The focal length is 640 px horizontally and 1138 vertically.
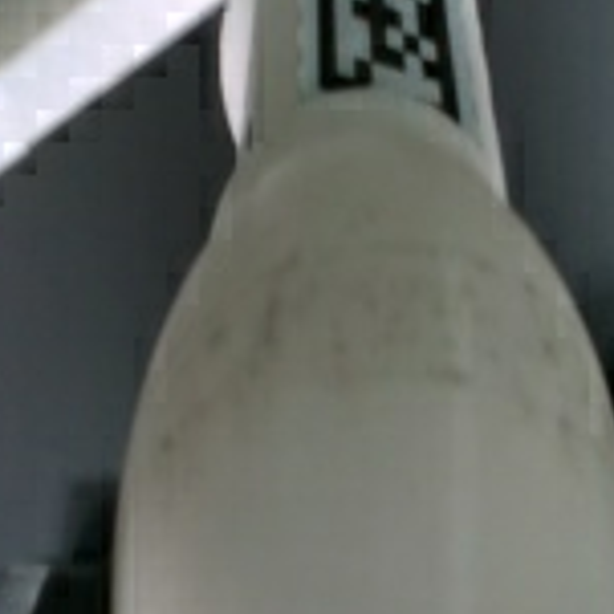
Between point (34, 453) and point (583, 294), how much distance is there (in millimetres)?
348

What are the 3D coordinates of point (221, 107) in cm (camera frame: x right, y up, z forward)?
(-3.8, 5.0, 28.6)

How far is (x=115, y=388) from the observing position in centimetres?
36.7

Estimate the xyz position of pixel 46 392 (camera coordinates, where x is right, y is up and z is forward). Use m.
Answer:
(-0.140, -0.026, 0.356)

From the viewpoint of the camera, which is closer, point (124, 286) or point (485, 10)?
point (485, 10)

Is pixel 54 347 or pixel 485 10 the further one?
pixel 54 347

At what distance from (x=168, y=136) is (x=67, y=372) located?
111 millimetres

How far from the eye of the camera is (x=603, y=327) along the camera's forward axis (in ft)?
1.47

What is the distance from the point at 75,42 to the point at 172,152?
77mm

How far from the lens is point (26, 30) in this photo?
0.725 ft

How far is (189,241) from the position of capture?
0.32 meters

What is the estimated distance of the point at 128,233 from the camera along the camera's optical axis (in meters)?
0.31

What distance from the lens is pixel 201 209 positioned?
0.31 metres

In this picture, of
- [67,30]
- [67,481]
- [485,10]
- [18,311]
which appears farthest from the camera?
[67,481]

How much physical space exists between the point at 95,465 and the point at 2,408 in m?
0.06

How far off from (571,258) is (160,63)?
26.6cm

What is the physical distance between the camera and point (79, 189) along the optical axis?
0.29 meters

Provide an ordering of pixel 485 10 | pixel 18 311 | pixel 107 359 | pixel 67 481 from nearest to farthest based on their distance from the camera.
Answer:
pixel 485 10 → pixel 18 311 → pixel 107 359 → pixel 67 481

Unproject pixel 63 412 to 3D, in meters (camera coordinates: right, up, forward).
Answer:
(-0.136, -0.033, 0.367)

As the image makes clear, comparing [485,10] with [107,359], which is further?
[107,359]

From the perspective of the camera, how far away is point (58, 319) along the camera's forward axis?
33.0 centimetres

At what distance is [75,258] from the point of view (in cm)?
31.2

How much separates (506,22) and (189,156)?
0.15 metres
